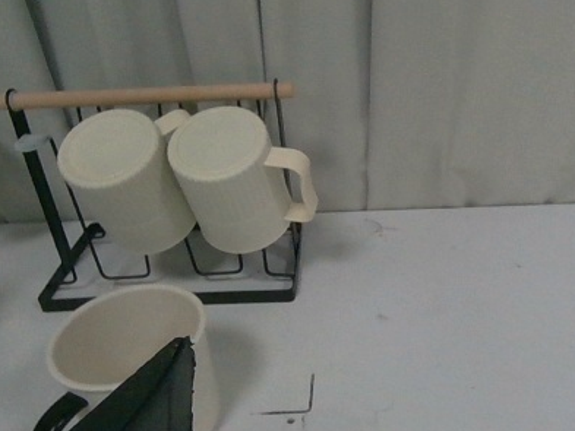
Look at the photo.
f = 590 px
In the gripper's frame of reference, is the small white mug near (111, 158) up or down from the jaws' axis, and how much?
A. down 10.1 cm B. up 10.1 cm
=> A
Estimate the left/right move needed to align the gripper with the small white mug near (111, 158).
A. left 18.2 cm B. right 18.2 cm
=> A
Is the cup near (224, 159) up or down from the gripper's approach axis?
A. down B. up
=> A
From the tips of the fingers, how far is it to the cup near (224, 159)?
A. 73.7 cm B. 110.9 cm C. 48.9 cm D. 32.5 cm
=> D
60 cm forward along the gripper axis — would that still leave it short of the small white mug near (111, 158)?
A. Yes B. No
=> B
